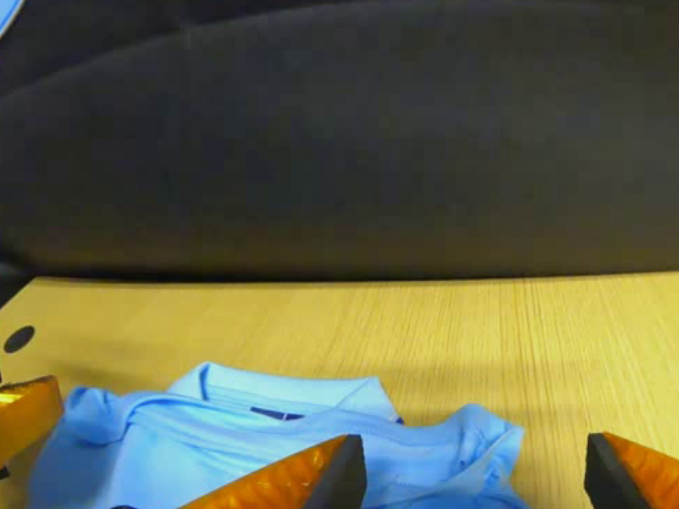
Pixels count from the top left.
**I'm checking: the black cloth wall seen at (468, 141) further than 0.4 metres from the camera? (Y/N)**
N

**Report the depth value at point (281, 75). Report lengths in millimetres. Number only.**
266

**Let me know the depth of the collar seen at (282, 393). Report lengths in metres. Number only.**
0.290

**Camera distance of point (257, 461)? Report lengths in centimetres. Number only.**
24.6

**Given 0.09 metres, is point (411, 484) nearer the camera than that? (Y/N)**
N

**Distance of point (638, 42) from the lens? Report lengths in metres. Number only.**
0.185

